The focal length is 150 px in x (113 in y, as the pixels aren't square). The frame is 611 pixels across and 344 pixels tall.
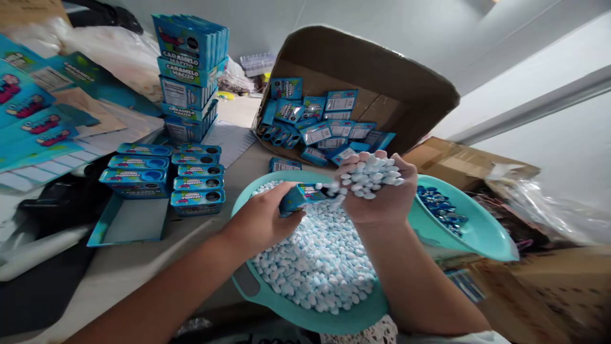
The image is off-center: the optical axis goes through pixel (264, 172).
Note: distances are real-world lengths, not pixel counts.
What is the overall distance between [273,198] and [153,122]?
360 millimetres

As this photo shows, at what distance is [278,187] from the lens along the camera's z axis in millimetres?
207

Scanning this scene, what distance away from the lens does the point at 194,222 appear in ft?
1.005

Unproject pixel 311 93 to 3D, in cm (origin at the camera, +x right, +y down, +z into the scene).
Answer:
(16.1, -35.7, 52.0)

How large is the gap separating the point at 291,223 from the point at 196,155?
24.7 centimetres

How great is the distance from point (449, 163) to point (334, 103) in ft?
3.929

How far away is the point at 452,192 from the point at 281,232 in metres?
0.717

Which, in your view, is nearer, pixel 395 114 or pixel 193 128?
pixel 193 128

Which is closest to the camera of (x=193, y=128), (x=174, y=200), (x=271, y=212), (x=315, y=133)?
(x=271, y=212)

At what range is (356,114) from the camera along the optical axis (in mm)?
572

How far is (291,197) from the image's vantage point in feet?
0.661

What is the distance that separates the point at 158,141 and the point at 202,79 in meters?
0.219

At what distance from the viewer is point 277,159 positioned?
0.457 meters

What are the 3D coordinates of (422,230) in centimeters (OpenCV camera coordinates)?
(44.2, 21.3, 42.4)

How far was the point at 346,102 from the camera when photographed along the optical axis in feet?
1.677

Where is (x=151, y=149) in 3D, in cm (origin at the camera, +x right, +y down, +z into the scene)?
(-21.2, -5.8, 28.7)

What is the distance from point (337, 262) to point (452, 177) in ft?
4.698

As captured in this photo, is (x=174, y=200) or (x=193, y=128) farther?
(x=193, y=128)

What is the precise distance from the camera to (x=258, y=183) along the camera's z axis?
291 mm

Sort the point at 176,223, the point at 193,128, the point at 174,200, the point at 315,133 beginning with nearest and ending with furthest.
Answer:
1. the point at 174,200
2. the point at 176,223
3. the point at 193,128
4. the point at 315,133

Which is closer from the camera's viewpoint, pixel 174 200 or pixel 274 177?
pixel 174 200

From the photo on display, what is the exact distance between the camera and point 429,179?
0.539m

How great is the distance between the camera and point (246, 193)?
26.5 cm
